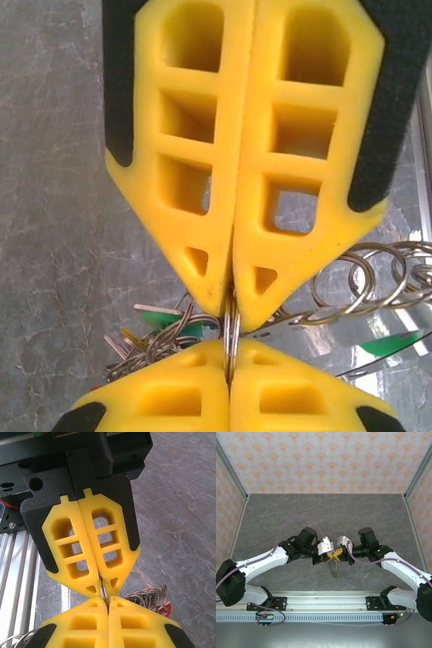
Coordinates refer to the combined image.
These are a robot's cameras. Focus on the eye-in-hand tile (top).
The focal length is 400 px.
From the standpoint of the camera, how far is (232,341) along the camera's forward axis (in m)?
0.080

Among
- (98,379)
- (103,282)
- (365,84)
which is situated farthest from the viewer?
(103,282)

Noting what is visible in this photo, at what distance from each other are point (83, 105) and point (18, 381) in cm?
19.8

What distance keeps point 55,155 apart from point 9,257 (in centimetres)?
7.9

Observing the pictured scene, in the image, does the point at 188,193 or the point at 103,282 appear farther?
the point at 103,282

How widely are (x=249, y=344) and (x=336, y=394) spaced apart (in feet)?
0.080

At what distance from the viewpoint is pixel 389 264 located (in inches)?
10.24

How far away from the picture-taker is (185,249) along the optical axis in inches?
2.96

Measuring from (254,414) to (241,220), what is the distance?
31mm

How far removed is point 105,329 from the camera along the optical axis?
236 mm

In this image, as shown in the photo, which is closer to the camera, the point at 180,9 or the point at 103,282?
the point at 180,9

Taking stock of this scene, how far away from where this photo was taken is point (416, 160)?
299 millimetres

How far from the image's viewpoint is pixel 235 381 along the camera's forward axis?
7.1cm

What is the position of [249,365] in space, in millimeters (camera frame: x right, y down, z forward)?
(7, 29, 78)

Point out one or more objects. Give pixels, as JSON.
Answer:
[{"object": "keyring", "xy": [400, 277]}, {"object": "keys", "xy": [170, 342]}]

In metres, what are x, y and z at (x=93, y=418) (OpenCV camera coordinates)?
(-0.019, 0.031, 0.061)

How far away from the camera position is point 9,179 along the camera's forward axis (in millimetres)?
277

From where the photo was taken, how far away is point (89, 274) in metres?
0.250
